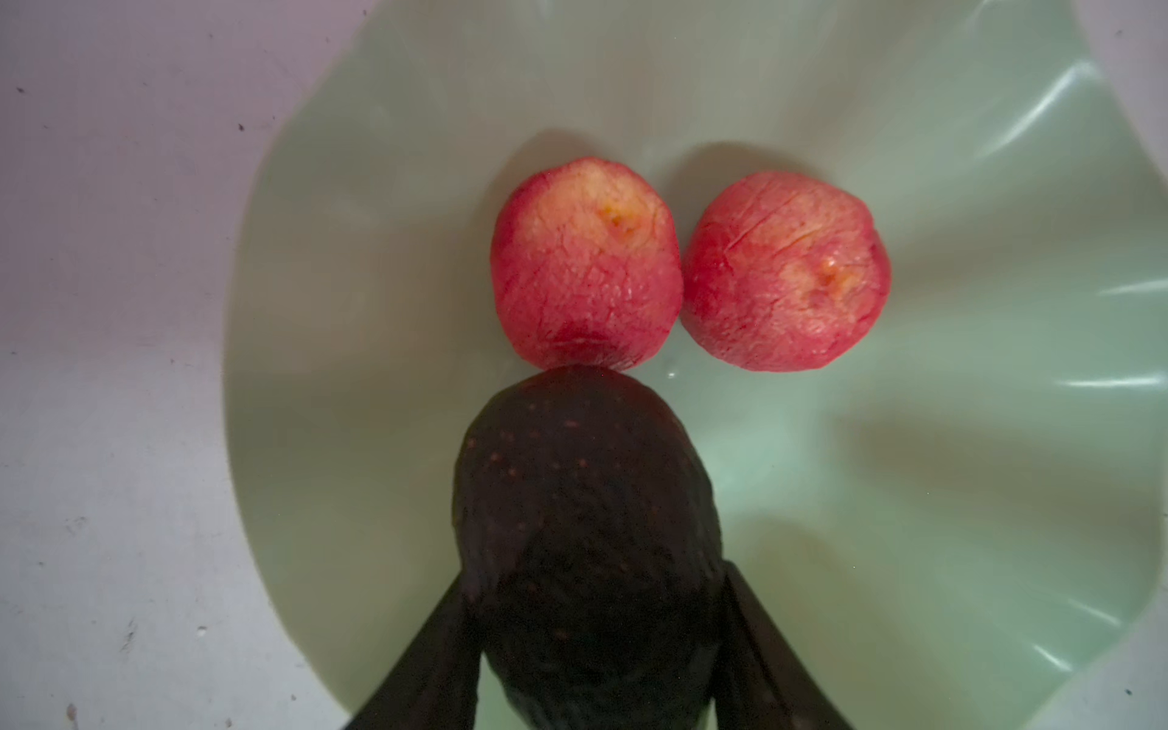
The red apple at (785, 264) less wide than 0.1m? Yes.
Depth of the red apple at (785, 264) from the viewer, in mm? 101mm.
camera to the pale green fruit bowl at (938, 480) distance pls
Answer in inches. 5.0in.
